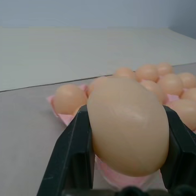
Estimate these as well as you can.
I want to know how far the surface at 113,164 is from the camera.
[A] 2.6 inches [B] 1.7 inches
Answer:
A
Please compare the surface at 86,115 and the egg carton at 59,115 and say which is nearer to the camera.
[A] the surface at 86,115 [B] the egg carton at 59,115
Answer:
A
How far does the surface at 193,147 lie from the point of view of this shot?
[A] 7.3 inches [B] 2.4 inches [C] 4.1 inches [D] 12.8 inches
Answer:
B
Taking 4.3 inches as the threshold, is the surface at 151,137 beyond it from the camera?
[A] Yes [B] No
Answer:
B
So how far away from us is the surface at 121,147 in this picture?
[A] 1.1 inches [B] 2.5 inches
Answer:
B
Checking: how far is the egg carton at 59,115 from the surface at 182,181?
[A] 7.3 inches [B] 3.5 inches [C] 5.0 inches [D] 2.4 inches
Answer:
C
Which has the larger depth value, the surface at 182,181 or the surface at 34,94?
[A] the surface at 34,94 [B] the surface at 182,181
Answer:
A
